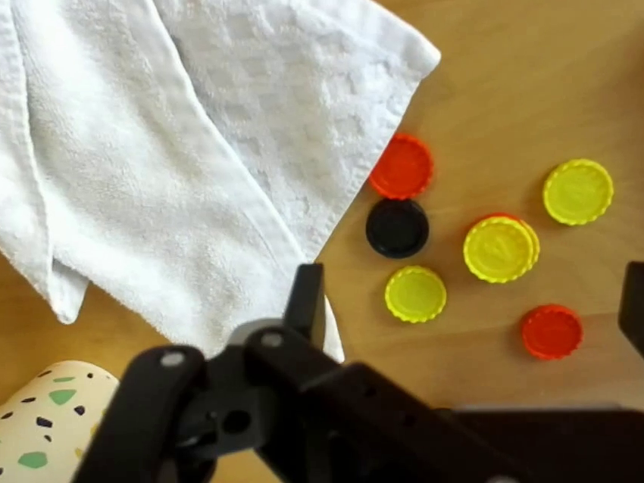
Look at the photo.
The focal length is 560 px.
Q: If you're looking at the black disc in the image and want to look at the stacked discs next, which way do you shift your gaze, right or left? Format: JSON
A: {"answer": "right"}
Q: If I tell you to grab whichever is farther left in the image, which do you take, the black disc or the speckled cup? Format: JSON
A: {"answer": "the speckled cup"}
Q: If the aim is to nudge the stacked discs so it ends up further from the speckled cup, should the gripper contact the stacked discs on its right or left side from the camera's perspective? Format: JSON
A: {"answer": "left"}
